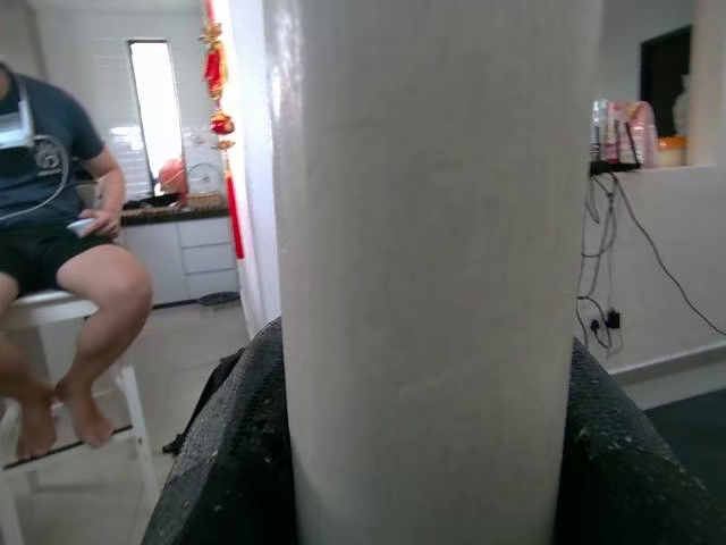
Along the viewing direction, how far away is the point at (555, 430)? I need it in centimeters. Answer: Roughly 5.7 centimeters.
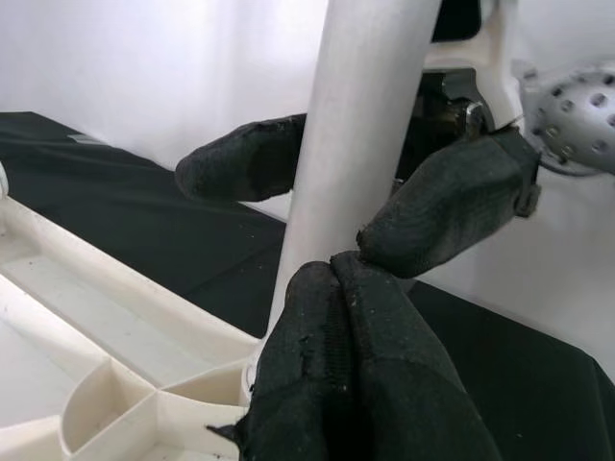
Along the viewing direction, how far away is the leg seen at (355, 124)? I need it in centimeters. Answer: Roughly 12.3 centimeters.
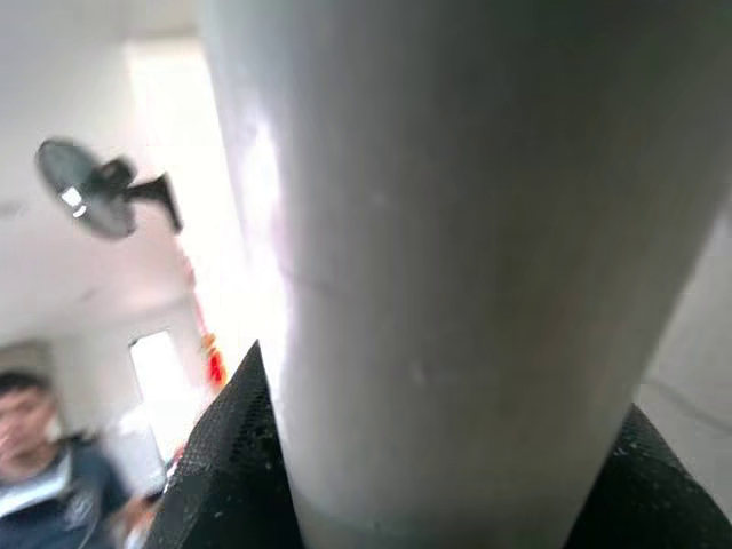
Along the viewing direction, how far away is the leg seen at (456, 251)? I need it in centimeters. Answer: Roughly 4.5 centimeters.
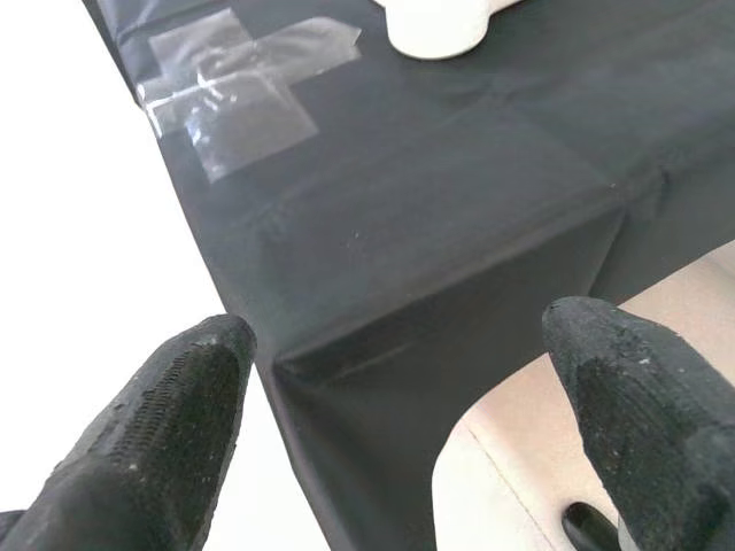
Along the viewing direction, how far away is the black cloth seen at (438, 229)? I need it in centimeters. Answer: Roughly 21.4 centimeters.
